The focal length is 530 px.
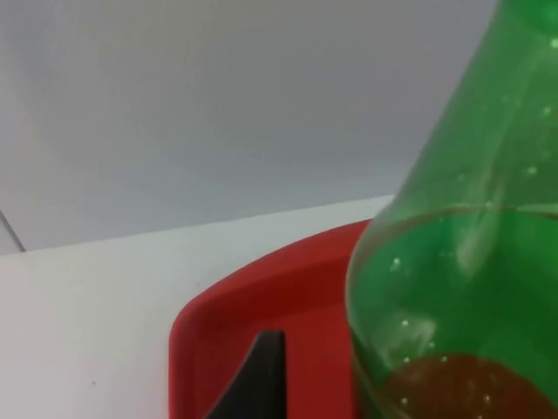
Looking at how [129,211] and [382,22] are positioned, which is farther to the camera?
[129,211]

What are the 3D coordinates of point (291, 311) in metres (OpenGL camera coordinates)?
(0.005, -0.050, -0.292)

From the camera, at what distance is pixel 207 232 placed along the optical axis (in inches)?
13.81

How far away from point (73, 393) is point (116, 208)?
114 millimetres

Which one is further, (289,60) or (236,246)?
(236,246)

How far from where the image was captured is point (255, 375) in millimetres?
94

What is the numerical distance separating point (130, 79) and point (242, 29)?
0.064 m

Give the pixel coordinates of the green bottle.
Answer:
[462, 287]

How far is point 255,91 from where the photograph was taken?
295mm

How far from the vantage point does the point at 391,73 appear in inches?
11.86

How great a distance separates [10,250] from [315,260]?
204 mm

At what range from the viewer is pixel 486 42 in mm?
298

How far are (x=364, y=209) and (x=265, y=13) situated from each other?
145mm

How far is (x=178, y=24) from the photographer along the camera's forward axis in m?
0.263

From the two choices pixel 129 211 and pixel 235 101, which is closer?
pixel 235 101

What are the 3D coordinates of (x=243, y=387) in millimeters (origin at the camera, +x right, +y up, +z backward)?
(-7, -28, -90)

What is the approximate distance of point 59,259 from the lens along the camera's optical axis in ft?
1.129

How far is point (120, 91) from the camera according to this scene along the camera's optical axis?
0.283 m

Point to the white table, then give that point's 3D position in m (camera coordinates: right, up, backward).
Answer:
[88, 313], at (-0.112, -0.054, -0.311)
